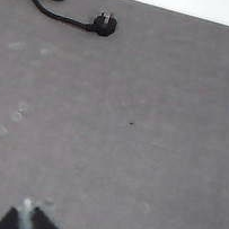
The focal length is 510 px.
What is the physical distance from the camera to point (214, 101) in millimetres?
787

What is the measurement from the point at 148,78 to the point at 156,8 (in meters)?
0.18

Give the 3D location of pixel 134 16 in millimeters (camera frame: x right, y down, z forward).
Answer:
(33, -166, 880)

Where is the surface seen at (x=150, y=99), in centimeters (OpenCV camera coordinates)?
(5.1, -2.1, 75.4)

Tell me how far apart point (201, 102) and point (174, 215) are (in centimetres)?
20.9

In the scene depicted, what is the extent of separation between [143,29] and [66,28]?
5.15 inches

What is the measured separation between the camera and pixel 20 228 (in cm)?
11.2

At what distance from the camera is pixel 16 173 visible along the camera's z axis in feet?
2.00

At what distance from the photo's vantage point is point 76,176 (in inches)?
24.83

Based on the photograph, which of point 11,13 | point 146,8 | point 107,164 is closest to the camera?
point 107,164

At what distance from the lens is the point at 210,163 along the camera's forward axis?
2.306ft

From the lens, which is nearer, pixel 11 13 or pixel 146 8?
pixel 11 13

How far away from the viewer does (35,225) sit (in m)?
0.11

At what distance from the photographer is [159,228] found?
61.4 centimetres

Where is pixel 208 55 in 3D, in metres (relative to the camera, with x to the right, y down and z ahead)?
(0.147, -0.094, 0.855)

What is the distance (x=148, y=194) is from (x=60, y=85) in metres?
0.20

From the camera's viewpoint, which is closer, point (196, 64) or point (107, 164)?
point (107, 164)

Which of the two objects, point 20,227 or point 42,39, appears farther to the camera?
point 42,39

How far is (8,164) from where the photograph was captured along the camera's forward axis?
614 millimetres

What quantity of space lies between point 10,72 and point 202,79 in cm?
29.5

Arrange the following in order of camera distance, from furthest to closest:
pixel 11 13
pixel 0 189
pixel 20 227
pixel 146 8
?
pixel 146 8 > pixel 11 13 > pixel 0 189 > pixel 20 227

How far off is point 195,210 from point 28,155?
0.705 ft

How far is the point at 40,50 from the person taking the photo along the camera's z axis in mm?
763
